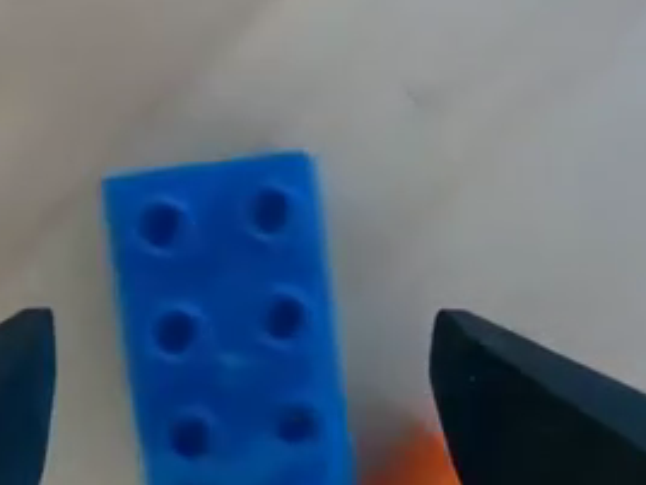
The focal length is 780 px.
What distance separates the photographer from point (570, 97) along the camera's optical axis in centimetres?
14.6

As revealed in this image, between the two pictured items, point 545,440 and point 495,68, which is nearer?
point 545,440

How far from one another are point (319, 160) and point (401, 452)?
0.054 metres

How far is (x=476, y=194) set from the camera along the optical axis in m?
0.144

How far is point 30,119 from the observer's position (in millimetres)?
125

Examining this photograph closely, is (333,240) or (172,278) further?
(333,240)

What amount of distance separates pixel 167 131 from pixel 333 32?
3.3cm

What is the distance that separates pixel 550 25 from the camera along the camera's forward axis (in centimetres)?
14.4

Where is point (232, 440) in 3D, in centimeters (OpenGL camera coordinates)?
(-1.4, -2.9, -11.6)

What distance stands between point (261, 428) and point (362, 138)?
5.3 centimetres

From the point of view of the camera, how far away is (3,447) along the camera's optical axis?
0.079 m

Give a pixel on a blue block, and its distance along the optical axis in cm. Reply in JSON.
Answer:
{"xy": [232, 355], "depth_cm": 11.4}

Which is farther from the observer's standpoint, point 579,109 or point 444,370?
point 579,109

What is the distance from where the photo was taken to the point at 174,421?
0.373 feet

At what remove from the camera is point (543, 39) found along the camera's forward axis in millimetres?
144

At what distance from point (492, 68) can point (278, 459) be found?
76 millimetres

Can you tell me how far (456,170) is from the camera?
0.470 feet

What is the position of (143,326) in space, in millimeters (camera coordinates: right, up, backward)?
(-26, -12, -112)
